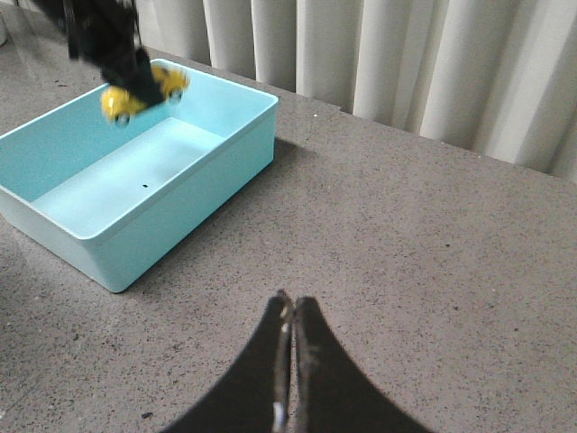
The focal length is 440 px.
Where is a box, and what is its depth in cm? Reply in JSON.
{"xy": [215, 179], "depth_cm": 54.8}
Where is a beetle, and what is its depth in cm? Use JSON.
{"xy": [118, 102], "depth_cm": 50.2}
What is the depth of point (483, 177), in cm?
62.8
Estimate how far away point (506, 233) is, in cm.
54.8
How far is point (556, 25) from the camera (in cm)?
52.9
